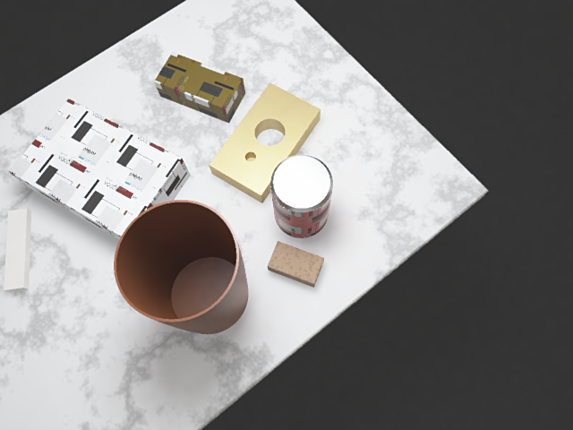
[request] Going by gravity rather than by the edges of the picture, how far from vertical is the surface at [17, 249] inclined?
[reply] about 90 degrees
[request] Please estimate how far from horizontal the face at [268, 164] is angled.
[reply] about 0 degrees
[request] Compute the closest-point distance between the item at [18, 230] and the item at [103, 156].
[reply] about 0.026 meters
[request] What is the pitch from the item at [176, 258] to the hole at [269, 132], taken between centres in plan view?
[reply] about 0.235 meters
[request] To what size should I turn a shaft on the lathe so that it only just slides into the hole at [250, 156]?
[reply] about 0.015 meters
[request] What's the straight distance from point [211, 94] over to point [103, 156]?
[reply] about 0.172 meters
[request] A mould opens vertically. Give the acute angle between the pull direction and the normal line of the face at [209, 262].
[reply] about 0 degrees
